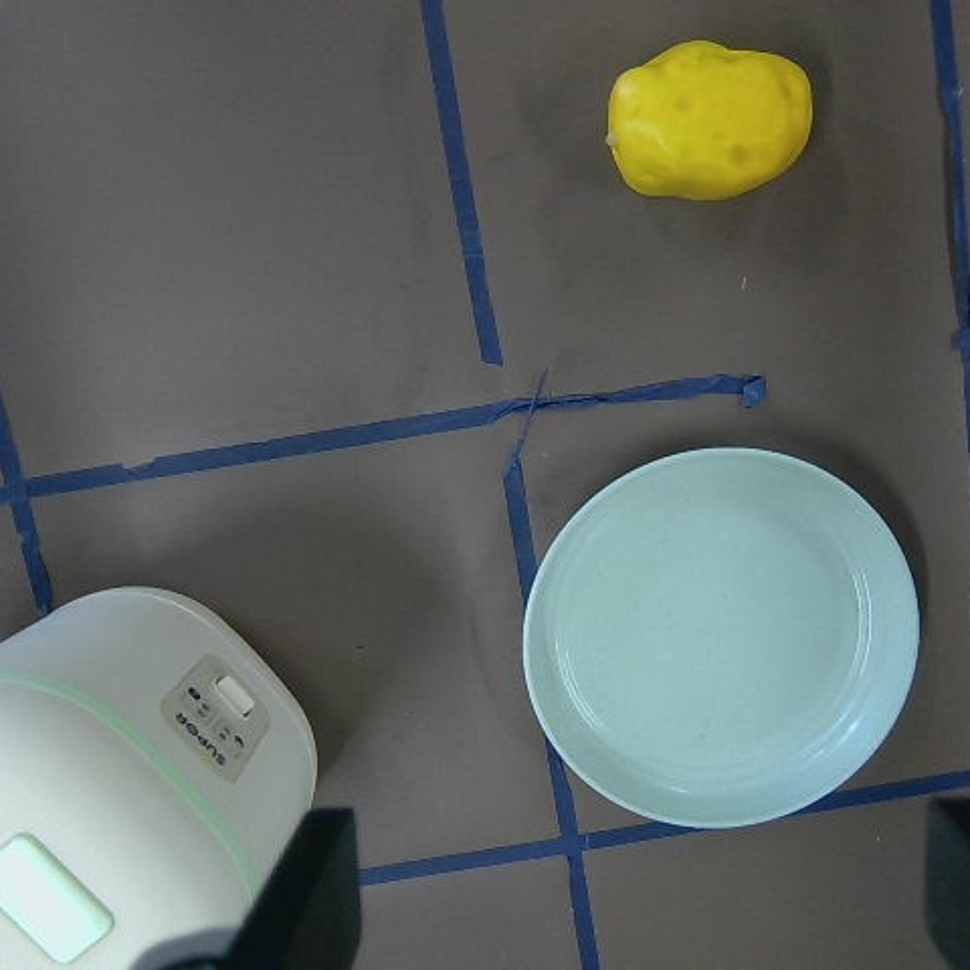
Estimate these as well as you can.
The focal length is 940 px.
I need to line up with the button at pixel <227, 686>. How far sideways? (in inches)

6.3 inches to the left

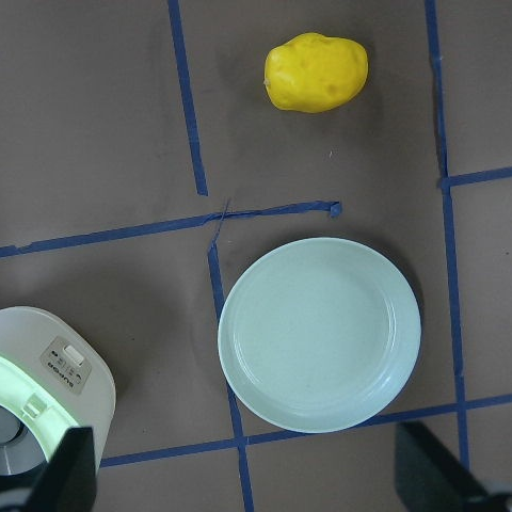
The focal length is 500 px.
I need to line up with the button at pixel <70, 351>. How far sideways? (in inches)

5.2 inches to the left

